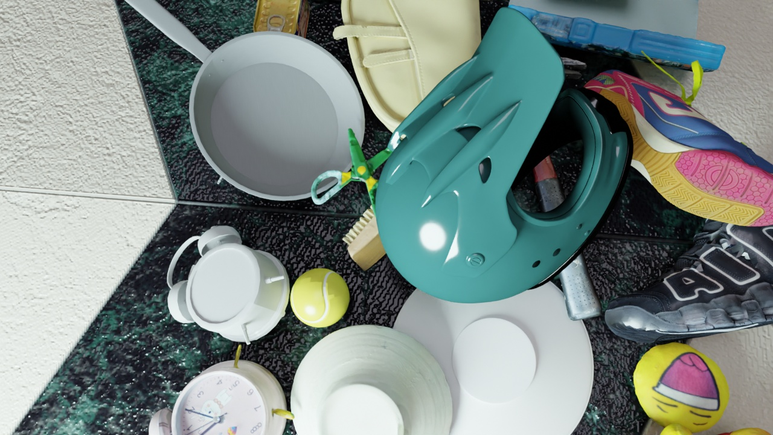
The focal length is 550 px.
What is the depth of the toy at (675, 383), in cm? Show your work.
Edge pixels: (633, 387), (728, 387)
Real size ≈ 10.1 cm
Apparent size = 728 - 633 = 95 px
Depth = focal length × real size / apparent size = 550 × 10.1 / 95 = 58.5 cm
